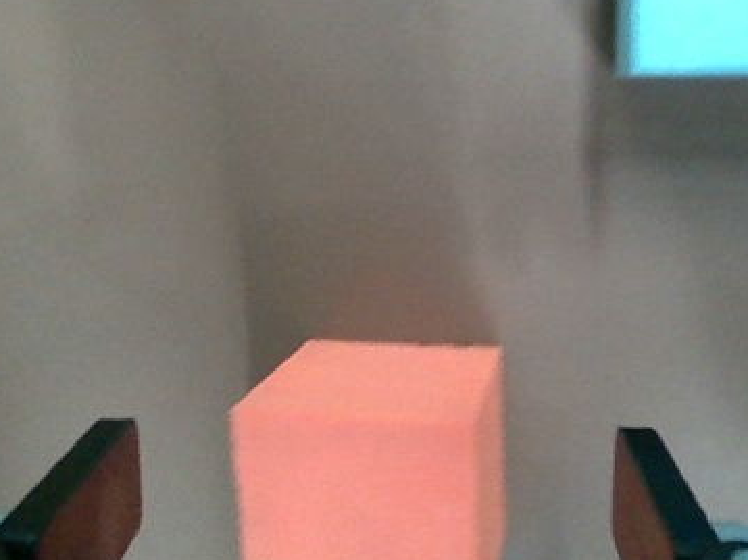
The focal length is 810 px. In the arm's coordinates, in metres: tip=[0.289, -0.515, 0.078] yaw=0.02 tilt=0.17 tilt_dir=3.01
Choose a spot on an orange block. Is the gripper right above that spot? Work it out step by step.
Orange block: pixel (371, 486)
Spot straight below the gripper: (414, 399)
Gap right in the image: about -0.009 m
Gap up in the image: about -0.019 m
Image right, in the arm's axes = (cos(yaw), sin(yaw)) = (cos(0.02), sin(0.02)) = (1.000, 0.020)
Image up, in the arm's axes = (-sin(yaw), cos(yaw)) = (-0.020, 1.000)
Move = gap right * image right + gap up * image up = -0.009 * (1.000, 0.020) + (-0.019) * (-0.020, 1.000) = (-0.009, -0.019) m
Goal = tip + move = (0.289, -0.515) + (-0.009, -0.019) = (0.280, -0.534) m
Distance to move = sqrt((-0.009)^2 + (-0.019)^2) = 0.021 m
Lined up (within 0.02 m)? 0.021 >= 0.02, so no
